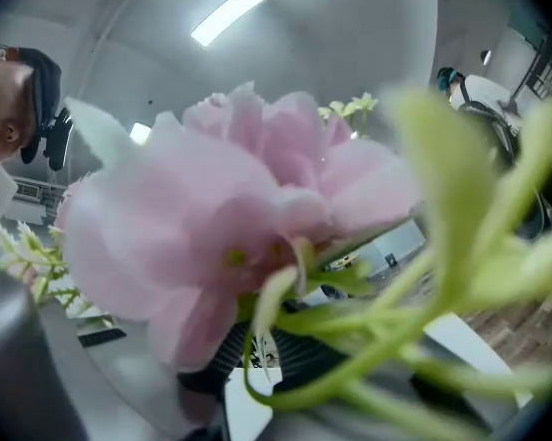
The range from the camera to the spot at (x=398, y=231) is 3.3 m.
The estimated distance from the spot at (x=242, y=80) to the spot at (x=381, y=287) is 4.5 m.
The spot at (x=378, y=254) appears at a camera distance of 3.5 m.
The actual distance between the spot at (x=402, y=238) and the spot at (x=378, y=254) is close to 0.7 m.
